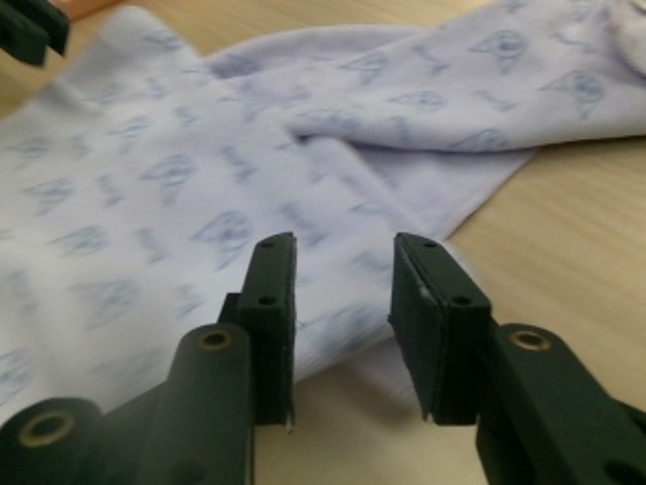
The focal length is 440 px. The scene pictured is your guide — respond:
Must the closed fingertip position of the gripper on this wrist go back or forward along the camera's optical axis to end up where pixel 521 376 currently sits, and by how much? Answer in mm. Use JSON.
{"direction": "back", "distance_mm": 51}

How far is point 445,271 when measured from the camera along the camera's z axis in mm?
87

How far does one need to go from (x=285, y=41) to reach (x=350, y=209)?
0.526 ft

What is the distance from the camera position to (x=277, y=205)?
8.79 inches

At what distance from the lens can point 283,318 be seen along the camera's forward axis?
0.077 m

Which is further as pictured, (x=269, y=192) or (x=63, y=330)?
(x=269, y=192)

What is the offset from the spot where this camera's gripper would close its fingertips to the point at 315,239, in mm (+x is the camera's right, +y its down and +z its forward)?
(-8, -8, 96)

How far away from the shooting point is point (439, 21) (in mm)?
337

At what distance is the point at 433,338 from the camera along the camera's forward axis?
0.080 meters

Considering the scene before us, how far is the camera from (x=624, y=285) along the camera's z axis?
0.189 m

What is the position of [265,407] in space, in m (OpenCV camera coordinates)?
(-0.010, 0.030, 0.078)

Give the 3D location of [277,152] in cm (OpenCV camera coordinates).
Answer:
(-2.5, -4.9, 23.8)

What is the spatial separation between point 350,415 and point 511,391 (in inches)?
4.29

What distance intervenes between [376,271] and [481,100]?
0.130 m

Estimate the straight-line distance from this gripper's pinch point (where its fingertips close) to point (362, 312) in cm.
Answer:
6.7

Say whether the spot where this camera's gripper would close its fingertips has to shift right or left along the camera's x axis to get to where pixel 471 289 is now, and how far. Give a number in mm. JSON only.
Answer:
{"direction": "right", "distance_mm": 22}

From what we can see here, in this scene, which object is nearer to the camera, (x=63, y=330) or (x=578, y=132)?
(x=63, y=330)

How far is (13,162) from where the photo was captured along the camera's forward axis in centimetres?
26.4

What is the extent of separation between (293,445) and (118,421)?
112 millimetres

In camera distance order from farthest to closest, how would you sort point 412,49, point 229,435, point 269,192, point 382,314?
point 412,49 > point 269,192 > point 382,314 > point 229,435

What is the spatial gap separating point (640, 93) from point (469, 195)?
0.108 m

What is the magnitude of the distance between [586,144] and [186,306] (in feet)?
0.736

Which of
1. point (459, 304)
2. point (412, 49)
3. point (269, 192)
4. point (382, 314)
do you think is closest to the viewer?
point (459, 304)

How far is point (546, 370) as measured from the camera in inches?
2.50

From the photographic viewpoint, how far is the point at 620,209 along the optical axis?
21.4 centimetres

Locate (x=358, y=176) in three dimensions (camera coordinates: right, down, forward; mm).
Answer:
(18, -33, 224)

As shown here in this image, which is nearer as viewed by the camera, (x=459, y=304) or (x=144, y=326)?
(x=459, y=304)
